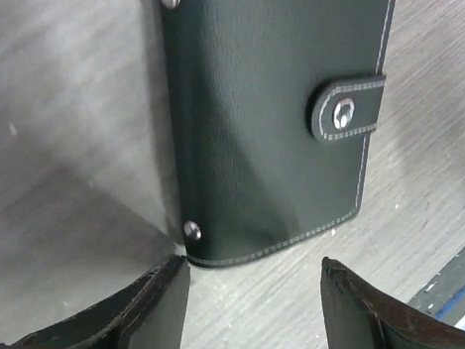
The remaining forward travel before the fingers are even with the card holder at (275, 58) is 0.028 m.
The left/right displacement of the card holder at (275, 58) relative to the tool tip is 0.008 m right.
